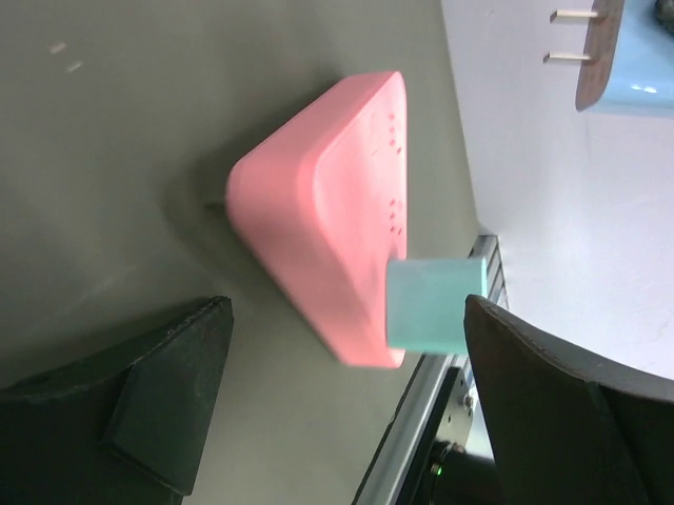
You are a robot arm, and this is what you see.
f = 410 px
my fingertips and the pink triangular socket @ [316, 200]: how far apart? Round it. 4cm.
